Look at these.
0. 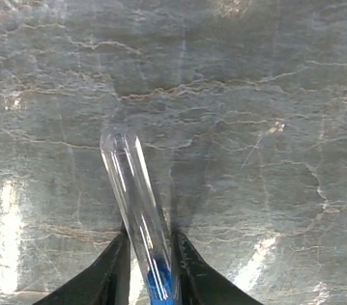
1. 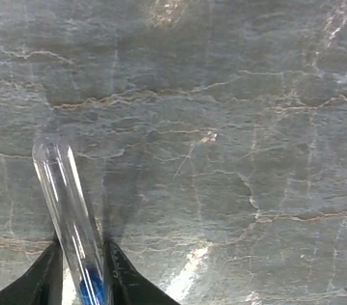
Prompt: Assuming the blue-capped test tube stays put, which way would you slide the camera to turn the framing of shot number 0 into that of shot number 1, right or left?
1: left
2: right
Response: 2

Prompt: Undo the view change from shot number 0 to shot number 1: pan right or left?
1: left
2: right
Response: 1

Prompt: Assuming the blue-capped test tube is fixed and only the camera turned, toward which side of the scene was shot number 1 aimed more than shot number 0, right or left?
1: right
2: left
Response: 1

